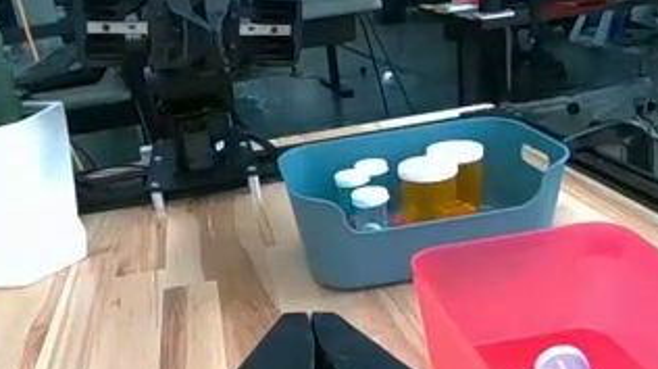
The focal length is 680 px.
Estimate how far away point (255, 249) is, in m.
0.60
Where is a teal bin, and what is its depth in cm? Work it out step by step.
Position in the image: (357, 261)
Opposite edges: (298, 223), (560, 176)
Apparent size = √((560 − 298)² + (223 − 176)²) = 266 px
Actual size ≈ 18.8 cm
Depth = focal length × actual size / apparent size = 680 × 18.8 / 266 = 48.1 cm
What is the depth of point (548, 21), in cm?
252.8
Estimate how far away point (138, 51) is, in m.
0.55
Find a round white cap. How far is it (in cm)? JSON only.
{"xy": [421, 169], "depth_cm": 52.8}
